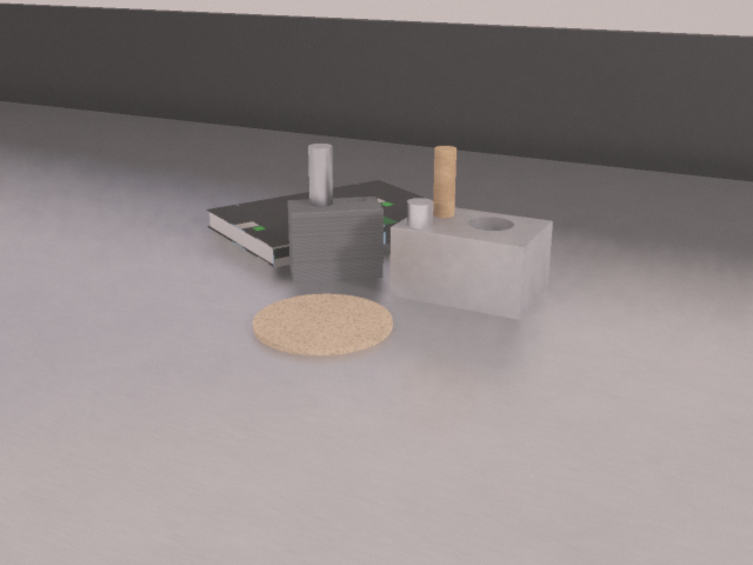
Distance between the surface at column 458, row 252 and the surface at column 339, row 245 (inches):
4
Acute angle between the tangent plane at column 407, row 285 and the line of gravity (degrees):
0
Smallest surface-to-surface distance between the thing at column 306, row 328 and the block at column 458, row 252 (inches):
1
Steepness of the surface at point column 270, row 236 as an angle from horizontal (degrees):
1
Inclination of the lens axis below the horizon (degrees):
21
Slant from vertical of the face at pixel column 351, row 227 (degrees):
0
